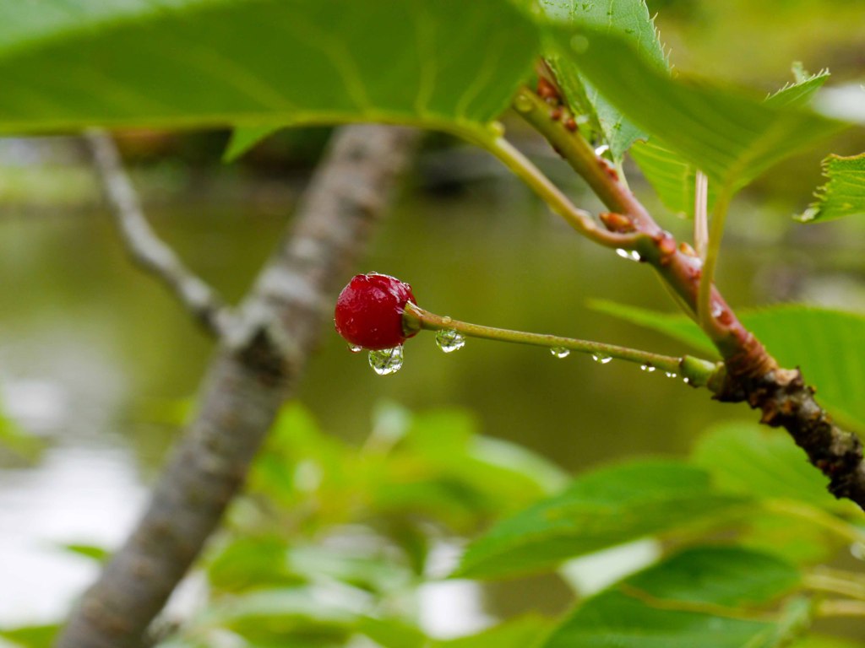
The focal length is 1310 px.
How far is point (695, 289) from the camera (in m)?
0.16
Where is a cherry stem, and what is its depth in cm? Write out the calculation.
Location: (600, 351)
Edges: (402, 315), (721, 374)
Apparent size = √((721 − 402)² + (374 − 315)²) = 324 px
Actual size ≈ 3.8 cm
Depth = focal length × actual size / apparent size = 1310 × 3.8 / 324 = 15.4 cm
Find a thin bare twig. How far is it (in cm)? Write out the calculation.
Location: (149, 240)
Edges: (84, 136), (220, 336)
Apparent size = √((220 − 84)² + (336 − 136)²) = 242 px
Actual size ≈ 7.1 cm
Depth = focal length × actual size / apparent size = 1310 × 7.1 / 242 = 38.4 cm
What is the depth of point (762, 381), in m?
0.16
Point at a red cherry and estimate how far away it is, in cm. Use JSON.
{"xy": [372, 311], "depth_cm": 15.4}
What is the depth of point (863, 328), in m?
0.22
